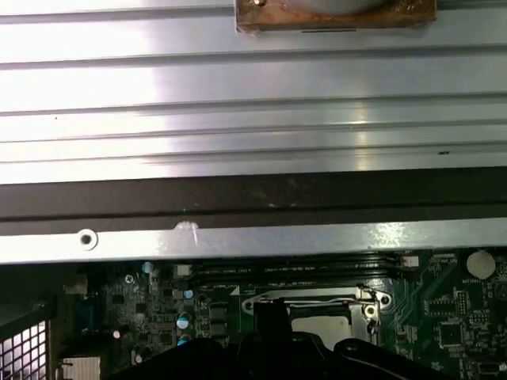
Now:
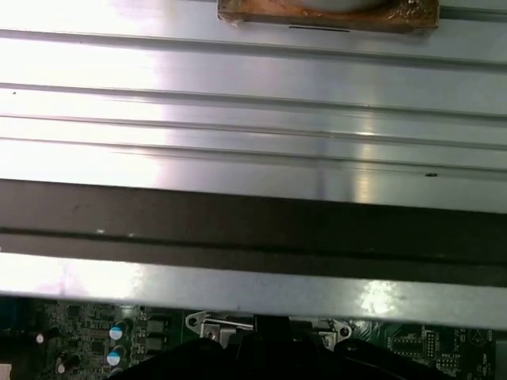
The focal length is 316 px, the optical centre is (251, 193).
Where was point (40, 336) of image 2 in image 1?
[116, 332]
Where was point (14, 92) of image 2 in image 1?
[56, 117]
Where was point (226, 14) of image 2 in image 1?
[244, 26]
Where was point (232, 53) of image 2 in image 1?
[252, 61]
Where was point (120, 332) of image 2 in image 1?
[186, 322]
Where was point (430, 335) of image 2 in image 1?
[461, 294]
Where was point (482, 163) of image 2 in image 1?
[489, 137]
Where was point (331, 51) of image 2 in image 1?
[342, 50]
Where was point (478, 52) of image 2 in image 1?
[474, 37]
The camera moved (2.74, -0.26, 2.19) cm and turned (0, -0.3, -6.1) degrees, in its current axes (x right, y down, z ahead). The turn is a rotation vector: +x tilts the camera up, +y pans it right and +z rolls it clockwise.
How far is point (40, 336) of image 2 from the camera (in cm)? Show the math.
Match in image 1: (116, 332)
Lens distortion: small
Without the rotation = (116, 332) rotated by (0, 0.3, 6.1) degrees = (104, 317)
Shift in x = 104 − 40 = 64 px
Pixels from centre = 104 − 251 = -147 px
Depth = (focal length × move right − pixels from centre × move ahead) / shift = (316 × 2.74 − (-147) × 2.19) / 64 = (865.84 − (-321.93)) / 64 = 1187.77 / 64 = 18.6 cm
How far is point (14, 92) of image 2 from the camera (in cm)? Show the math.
Match in image 1: (56, 117)
Lens distortion: small
Without the rotation = (56, 117) rotated by (0, 0.3, 6.1) degrees = (67, 97)
Shift in x = 67 − 14 = 53 px
Pixels from centre = 67 − 251 = -184 px
Depth = (focal length × move right − pixels from centre × move ahead) / shift = (316 × 2.74 − (-184) × 2.19) / 53 = (865.84 − (-402.96)) / 53 = 1268.8 / 53 = 23.9 cm
